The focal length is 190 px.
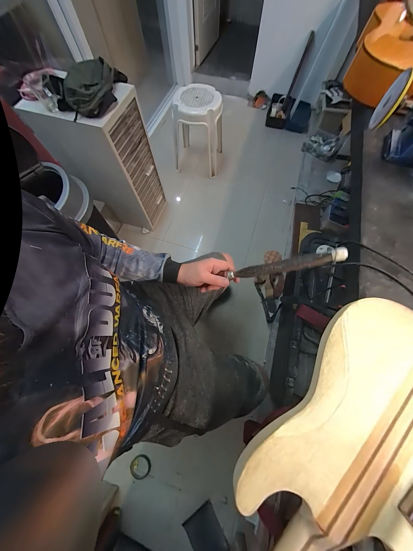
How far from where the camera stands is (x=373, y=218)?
48.5 cm

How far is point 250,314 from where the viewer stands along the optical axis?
1.151 metres

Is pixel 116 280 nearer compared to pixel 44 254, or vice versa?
pixel 44 254

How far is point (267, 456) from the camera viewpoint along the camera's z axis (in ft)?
0.962

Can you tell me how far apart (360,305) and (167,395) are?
1.470ft

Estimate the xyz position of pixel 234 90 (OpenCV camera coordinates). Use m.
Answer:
(0.281, -1.885, 1.901)

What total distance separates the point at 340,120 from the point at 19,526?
91.70 inches

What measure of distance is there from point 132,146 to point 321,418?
3.954 feet

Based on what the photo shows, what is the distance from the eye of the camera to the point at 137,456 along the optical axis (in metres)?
0.906

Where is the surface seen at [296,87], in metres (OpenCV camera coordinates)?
(0.841, -1.751, 1.731)

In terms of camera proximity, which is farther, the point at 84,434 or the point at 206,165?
the point at 206,165

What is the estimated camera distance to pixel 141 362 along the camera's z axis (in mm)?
320

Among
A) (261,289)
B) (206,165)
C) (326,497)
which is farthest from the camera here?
(206,165)

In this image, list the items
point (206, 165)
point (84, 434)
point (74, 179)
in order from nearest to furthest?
1. point (84, 434)
2. point (74, 179)
3. point (206, 165)

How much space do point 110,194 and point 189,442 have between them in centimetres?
144.3

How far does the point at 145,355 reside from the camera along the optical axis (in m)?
0.331

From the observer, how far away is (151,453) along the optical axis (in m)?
0.915

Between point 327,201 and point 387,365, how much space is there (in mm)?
1348

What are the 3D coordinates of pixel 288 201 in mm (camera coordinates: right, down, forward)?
(644, -576, 1456)

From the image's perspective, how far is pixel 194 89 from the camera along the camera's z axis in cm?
116.9

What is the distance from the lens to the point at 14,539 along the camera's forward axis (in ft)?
0.497

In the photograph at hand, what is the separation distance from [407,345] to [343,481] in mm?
249
